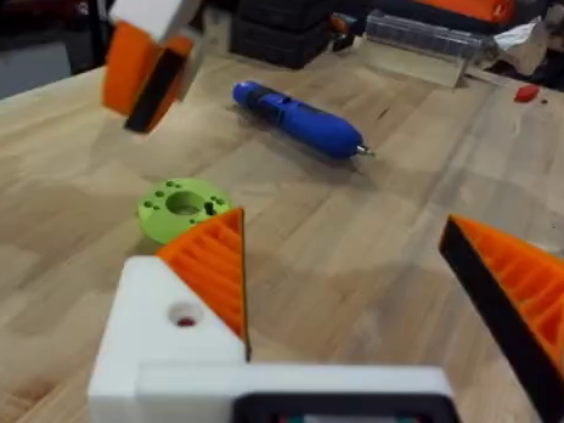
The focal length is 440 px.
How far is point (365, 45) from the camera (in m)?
0.83
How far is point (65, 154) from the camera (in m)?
0.52
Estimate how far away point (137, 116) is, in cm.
30.2
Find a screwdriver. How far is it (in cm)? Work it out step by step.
Location: (300, 117)
Opposite edges: (294, 138), (308, 105)
Span in the image = sqrt((308 - 294)^2 + (138 - 105)^2) = 36 px
Actual span ≈ 4.6 cm
Distance from the camera = focal length * actual span / span in the image = 440 * 4.6 / 36 = 56.2 cm
